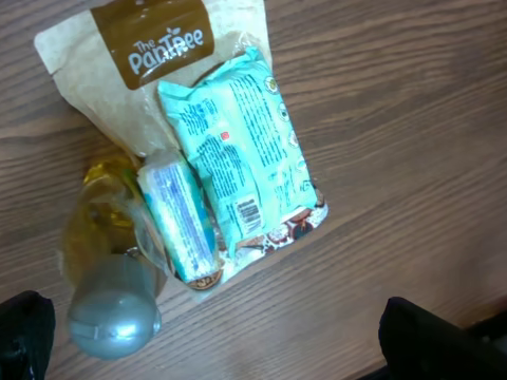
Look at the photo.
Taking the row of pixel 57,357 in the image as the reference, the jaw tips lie above it.
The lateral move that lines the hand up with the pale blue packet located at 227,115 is 10 mm right.
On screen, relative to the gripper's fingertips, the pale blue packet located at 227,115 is higher.
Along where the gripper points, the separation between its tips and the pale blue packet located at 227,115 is 153 mm.
